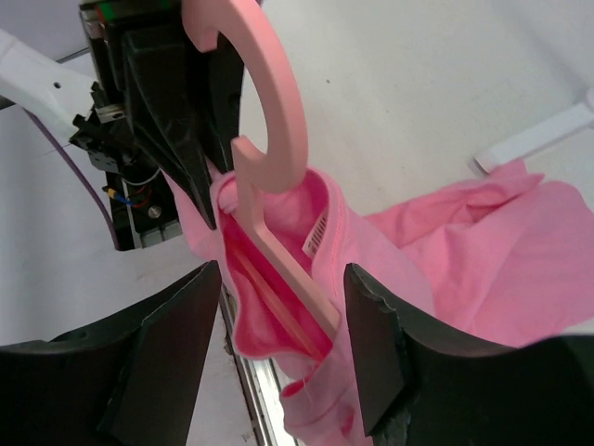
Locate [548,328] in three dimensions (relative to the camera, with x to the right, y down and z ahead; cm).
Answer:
(26.9, 10.7, 38.5)

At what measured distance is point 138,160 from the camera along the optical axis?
484 mm

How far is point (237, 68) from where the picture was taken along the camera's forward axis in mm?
181

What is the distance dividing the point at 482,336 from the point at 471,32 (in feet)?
1.490

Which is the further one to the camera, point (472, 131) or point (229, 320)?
point (472, 131)

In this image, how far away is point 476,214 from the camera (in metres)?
0.434

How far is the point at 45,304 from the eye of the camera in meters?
0.501

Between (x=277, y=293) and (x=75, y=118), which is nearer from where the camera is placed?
(x=277, y=293)

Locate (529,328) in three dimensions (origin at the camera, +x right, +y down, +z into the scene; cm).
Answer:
(24.7, 10.6, 38.3)

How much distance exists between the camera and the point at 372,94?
540 mm

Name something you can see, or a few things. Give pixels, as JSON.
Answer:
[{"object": "striped label", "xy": [316, 240]}]

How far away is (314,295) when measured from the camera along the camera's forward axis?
0.580 feet

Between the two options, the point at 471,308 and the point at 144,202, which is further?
the point at 144,202

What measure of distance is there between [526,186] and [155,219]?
0.483 metres

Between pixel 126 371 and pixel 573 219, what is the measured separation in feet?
1.658

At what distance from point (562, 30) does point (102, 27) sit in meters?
0.639

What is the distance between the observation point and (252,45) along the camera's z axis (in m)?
0.100

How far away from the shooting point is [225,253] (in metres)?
0.221
